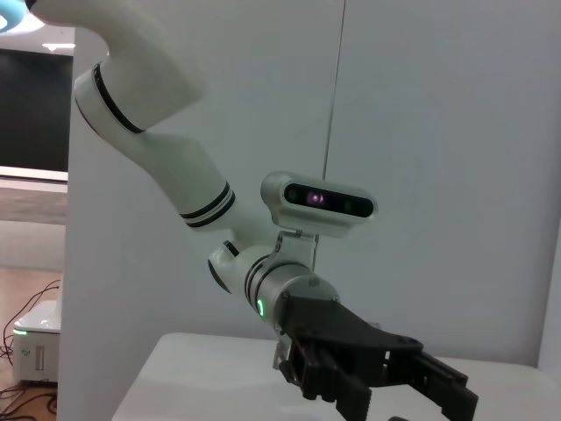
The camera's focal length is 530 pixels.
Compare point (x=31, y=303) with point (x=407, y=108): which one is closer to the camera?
Point (x=407, y=108).
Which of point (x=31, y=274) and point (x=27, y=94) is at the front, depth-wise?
Point (x=31, y=274).
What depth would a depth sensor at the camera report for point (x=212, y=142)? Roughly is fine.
0.8 metres.
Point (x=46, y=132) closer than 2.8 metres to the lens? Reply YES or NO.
NO.
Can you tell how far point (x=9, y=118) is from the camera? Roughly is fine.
4.8 metres.
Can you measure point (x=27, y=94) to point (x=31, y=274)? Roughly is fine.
2.4 metres.
